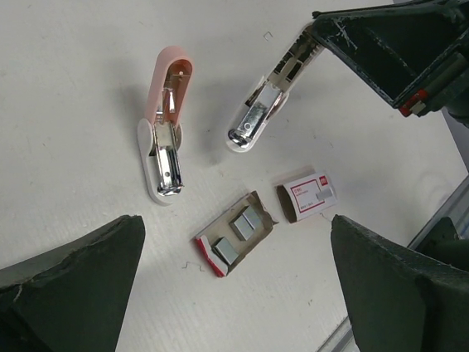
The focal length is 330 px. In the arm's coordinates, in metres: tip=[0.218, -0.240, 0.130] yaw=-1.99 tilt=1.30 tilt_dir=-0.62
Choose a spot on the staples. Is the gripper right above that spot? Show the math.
Staples: pixel (248, 222)
Going straight down, the gripper lands at: (146, 250)
Error right in the image: about 0.086 m
Error up in the image: about 0.032 m
Image right, in the arm's axes = (cos(yaw), sin(yaw)) = (cos(-1.99), sin(-1.99)) = (-0.407, -0.913)
Image up, in the arm's axes = (-sin(yaw), cos(yaw)) = (0.913, -0.407)
Move = error right * image right + error up * image up = 0.086 * (-0.407, -0.913) + 0.032 * (0.913, -0.407) = (-0.006, -0.092) m
Goal = tip + move = (0.218, -0.240) + (-0.006, -0.092) = (0.212, -0.332) m
Distance to move = sqrt((-0.006)^2 + (-0.092)^2) = 0.092 m
Lined up (within 0.02 m)? 0.092 >= 0.02, so no
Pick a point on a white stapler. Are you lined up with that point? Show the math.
White stapler: pixel (255, 114)
Going straight down, the gripper lands at: (146, 250)
Error right in the image: about 0.055 m
Error up in the image: about 0.105 m
Image right, in the arm's axes = (cos(yaw), sin(yaw)) = (cos(-1.99), sin(-1.99)) = (-0.407, -0.913)
Image up, in the arm's axes = (-sin(yaw), cos(yaw)) = (0.913, -0.407)
Move = error right * image right + error up * image up = 0.055 * (-0.407, -0.913) + 0.105 * (0.913, -0.407) = (0.073, -0.093) m
Goal = tip + move = (0.218, -0.240) + (0.073, -0.093) = (0.291, -0.333) m
Distance to move = sqrt(0.073^2 + (-0.093)^2) = 0.118 m
Lined up (within 0.02 m)? 0.118 >= 0.02, so no
